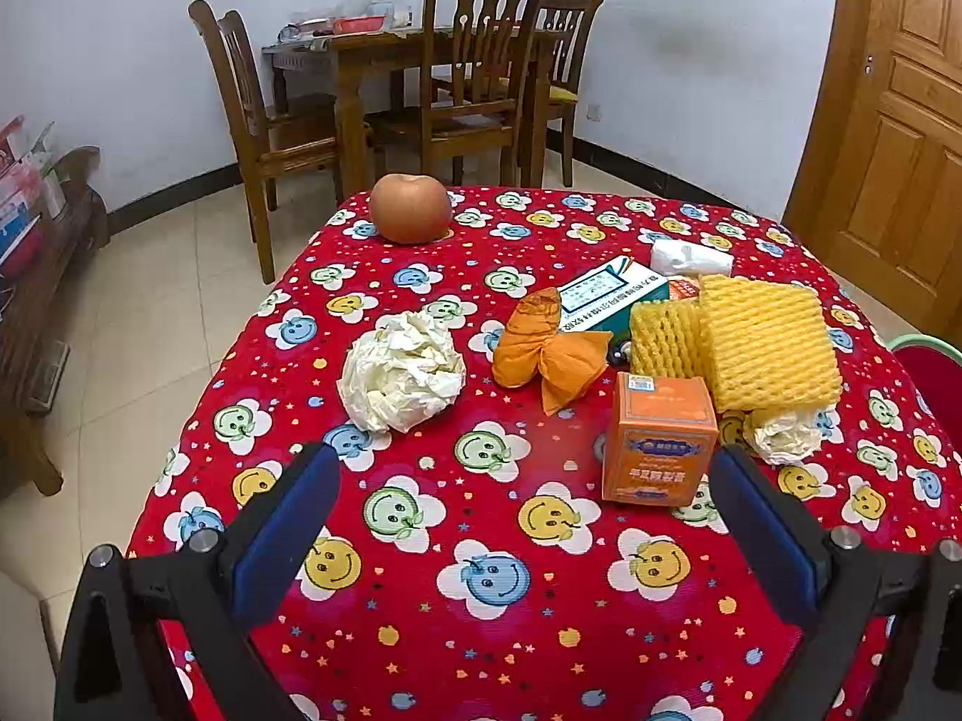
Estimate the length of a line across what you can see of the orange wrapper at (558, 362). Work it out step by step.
True span ≈ 6.0 cm
Edges: (507, 320), (589, 387)
Span in pixels = √((589 - 507)² + (387 - 320)²) = 106 px
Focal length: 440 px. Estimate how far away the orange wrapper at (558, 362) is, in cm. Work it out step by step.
Distance = focal length × true span / span in pixels = 440 × 6.0 / 106 = 24.9 cm
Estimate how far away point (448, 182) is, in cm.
187.6
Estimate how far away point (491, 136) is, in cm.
129.0
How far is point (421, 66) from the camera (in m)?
0.996
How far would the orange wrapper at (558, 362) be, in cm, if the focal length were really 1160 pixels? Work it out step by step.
Distance = focal length × true span / span in pixels = 1160 × 6.0 / 106 = 65.7 cm
